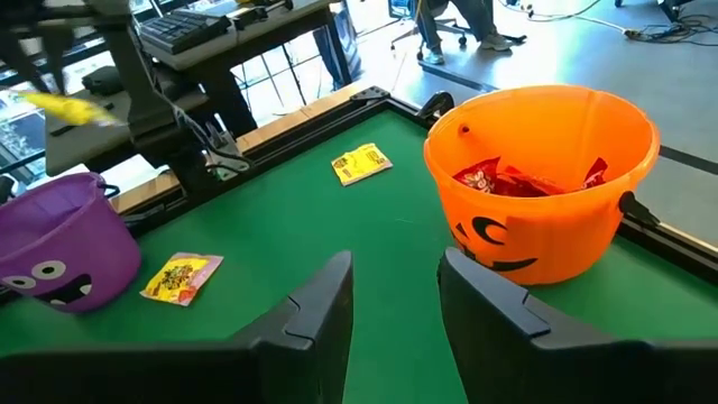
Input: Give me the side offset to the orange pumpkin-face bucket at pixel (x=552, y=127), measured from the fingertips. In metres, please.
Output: right: 0.181 metres
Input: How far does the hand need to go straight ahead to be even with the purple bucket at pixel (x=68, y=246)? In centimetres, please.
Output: 26.0 centimetres
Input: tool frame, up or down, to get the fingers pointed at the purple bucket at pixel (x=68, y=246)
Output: down
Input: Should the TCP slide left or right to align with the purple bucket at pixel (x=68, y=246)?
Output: left
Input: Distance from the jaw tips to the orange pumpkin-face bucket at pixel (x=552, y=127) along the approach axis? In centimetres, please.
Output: 27.9 centimetres
